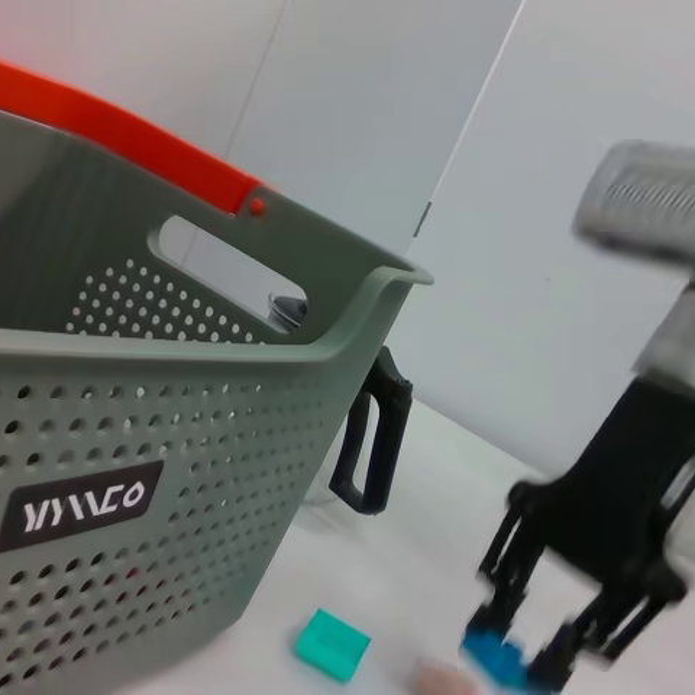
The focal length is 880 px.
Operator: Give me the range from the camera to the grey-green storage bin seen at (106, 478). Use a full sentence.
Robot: Seen from the camera, the grey-green storage bin seen at (106, 478) lies at a depth of 10.6 inches.
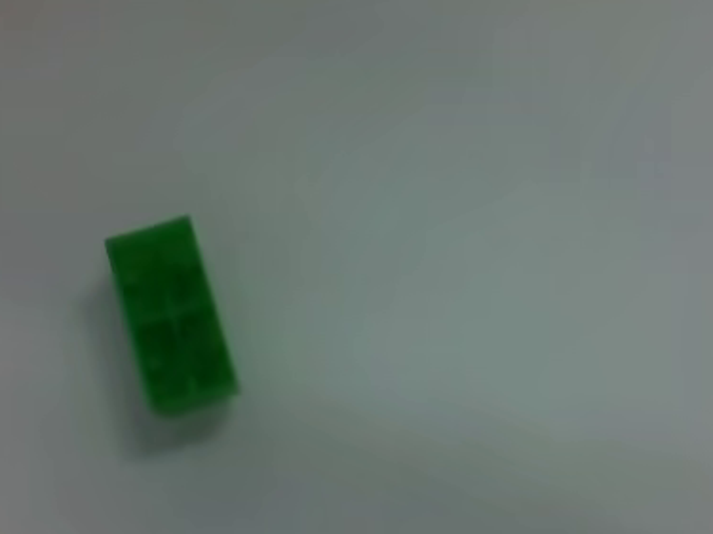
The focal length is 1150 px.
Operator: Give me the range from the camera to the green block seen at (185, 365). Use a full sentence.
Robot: Seen from the camera, the green block seen at (185, 365) lies at a depth of 7.9 inches.
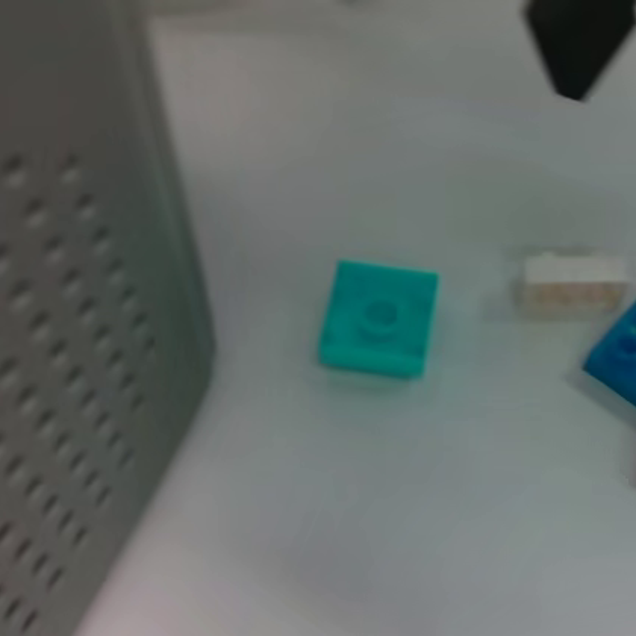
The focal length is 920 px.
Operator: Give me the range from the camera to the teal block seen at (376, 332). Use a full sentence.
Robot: Seen from the camera, the teal block seen at (376, 332) lies at a depth of 10.7 inches.
